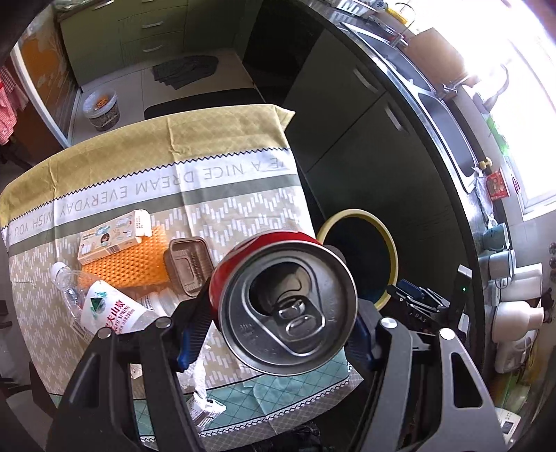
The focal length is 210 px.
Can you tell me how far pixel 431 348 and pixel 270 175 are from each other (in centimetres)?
32.4

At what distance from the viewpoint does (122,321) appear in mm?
146

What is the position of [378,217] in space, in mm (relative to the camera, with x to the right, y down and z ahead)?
(396, -42, 756)

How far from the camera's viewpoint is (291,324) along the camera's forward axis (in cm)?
8.6

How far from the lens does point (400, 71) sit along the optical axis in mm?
590

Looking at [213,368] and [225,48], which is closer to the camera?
[213,368]

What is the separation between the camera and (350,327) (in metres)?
0.09

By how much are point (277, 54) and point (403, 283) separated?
46.85 inches

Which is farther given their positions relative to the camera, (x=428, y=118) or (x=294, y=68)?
(x=294, y=68)

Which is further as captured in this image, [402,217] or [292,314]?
[402,217]

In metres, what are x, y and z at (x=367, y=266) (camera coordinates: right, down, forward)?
(0.241, 0.100, 0.522)

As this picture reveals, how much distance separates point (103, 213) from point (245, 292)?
29.8 centimetres

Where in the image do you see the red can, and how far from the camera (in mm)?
[288,303], 87 mm

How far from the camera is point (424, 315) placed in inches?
9.63

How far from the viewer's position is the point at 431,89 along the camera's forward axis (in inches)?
24.38

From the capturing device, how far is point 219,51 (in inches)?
49.50

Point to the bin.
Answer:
(391, 243)

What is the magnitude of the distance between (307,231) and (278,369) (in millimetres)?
269

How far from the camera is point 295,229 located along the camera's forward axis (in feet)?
1.10
